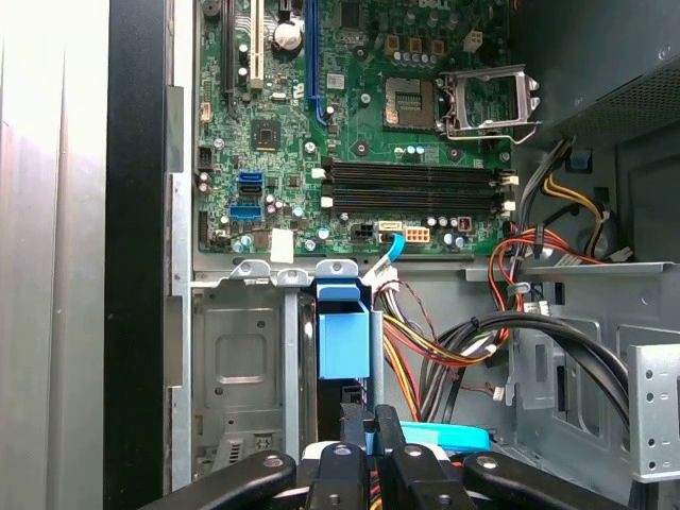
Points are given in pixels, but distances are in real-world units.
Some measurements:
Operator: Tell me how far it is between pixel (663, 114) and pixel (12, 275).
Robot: Roughly 467 millimetres
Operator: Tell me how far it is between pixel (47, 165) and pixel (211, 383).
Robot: Roughly 196 millimetres
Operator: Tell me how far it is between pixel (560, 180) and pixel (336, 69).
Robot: Roughly 212 millimetres
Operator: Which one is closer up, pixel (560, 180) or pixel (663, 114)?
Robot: Pixel (663, 114)
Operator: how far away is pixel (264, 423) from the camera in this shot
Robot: Roughly 310 millimetres
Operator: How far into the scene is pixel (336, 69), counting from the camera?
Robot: Roughly 320 millimetres
